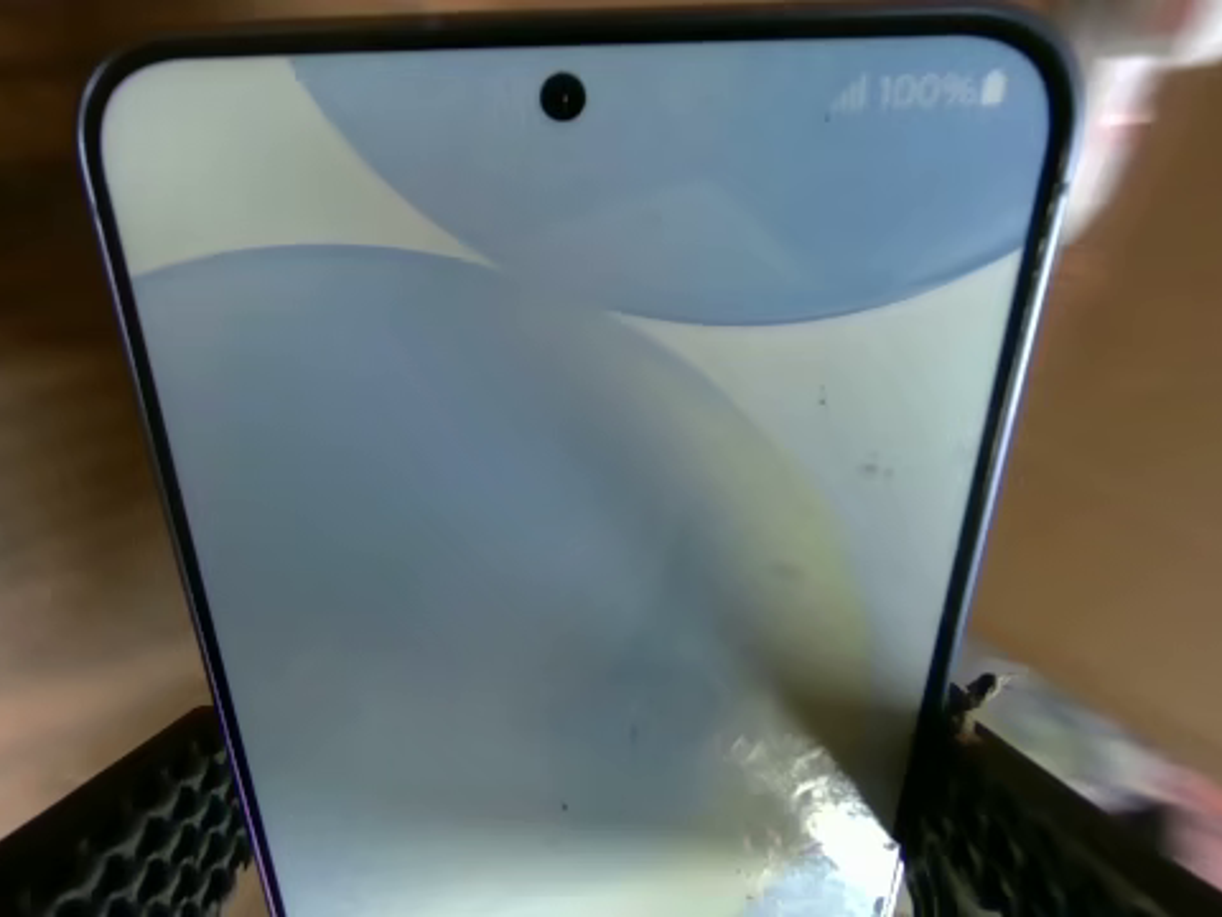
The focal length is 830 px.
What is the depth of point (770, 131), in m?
0.061
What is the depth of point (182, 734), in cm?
8.2
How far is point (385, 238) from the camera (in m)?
0.065
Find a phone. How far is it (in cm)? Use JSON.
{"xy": [576, 276], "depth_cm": 6.6}
